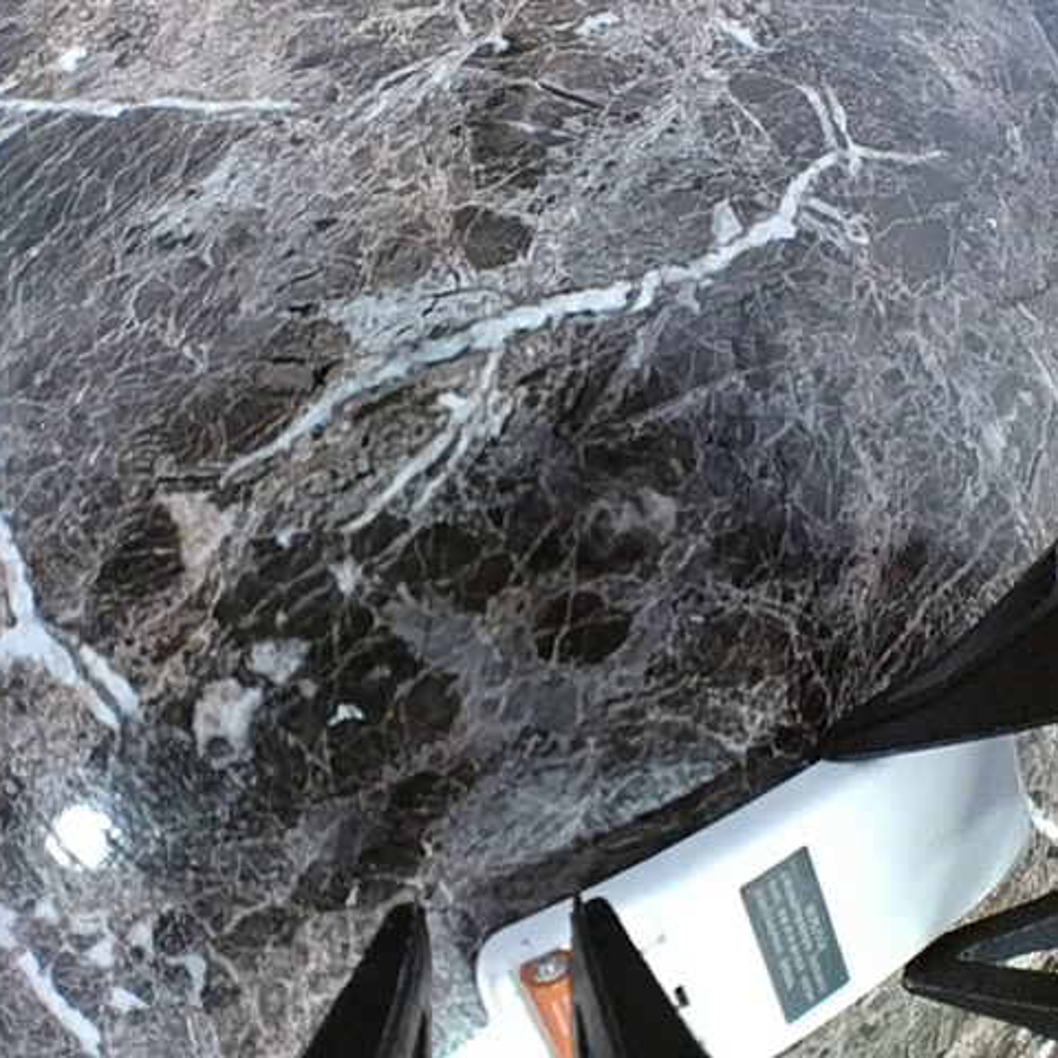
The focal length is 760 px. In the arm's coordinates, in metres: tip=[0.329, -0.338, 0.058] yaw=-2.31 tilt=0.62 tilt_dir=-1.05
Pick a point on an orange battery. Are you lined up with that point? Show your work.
Orange battery: at (543, 975)
Going straight down, the gripper lands at: (450, 854)
Gap right in the picture ≈ 0.013 m
Gap up in the picture ≈ -0.018 m
Picture right, in the arm's axes = (cos(yaw), sin(yaw)) = (cos(-2.31), sin(-2.31)) = (-0.674, -0.739)
Picture up, in the arm's axes = (-sin(yaw), cos(yaw)) = (0.739, -0.674)
Move = gap right · picture right + gap up · picture up = 0.013 · (-0.674, -0.739) + (-0.018) · (0.739, -0.674) = (-0.022, 0.003) m
Target = tip + move = (0.329, -0.338) + (-0.022, 0.003) = (0.307, -0.335) m
Distance to move = √((-0.022)² + 0.003²) = 0.022 m
Lined up (within 0.02 m)? 0.022 ≥ 0.02, so no
